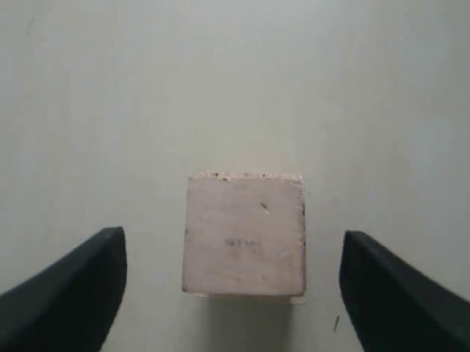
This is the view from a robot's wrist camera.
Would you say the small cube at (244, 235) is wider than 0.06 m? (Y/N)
N

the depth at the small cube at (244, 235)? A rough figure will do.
approx. 0.12 m

